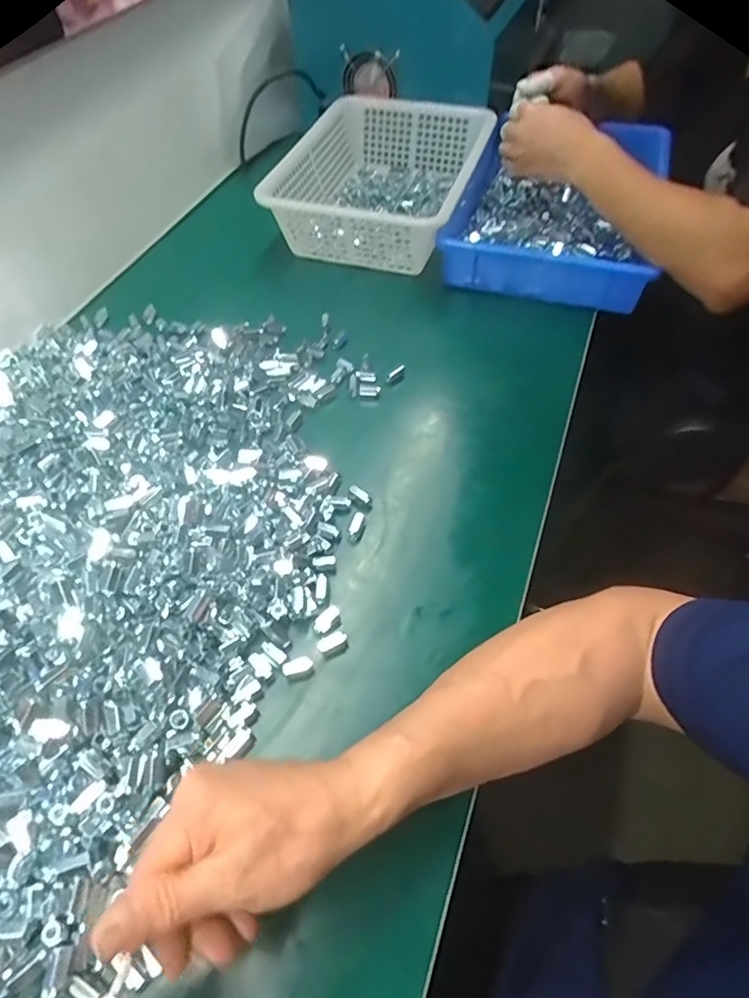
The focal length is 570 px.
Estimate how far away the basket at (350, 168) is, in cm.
72.5
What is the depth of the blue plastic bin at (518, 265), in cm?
66.6
